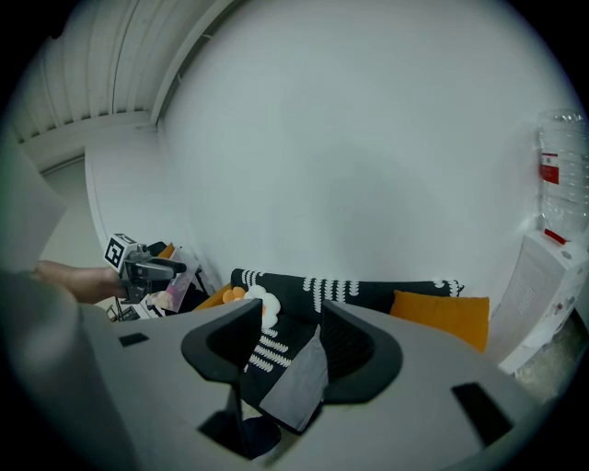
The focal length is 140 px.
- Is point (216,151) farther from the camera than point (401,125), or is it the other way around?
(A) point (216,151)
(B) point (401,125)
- A
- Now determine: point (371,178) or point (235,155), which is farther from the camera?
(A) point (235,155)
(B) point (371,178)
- A
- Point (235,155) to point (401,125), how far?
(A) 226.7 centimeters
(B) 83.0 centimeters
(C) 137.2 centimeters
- B
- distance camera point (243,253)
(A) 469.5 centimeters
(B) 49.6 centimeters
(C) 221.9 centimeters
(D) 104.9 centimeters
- D
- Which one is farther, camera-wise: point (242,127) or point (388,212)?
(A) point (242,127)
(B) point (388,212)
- A
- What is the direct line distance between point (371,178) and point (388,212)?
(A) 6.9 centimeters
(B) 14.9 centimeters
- B
